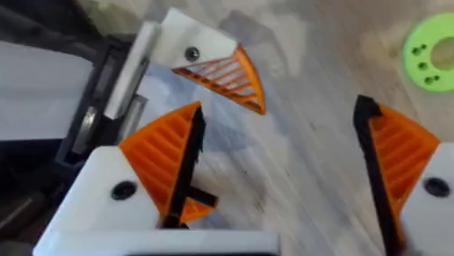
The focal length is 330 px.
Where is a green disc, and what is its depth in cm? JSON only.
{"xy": [444, 25], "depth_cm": 34.9}
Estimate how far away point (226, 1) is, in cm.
38.5
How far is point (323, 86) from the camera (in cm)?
40.2
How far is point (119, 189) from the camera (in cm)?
13.5
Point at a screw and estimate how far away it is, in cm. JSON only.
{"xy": [125, 189], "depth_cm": 13.5}
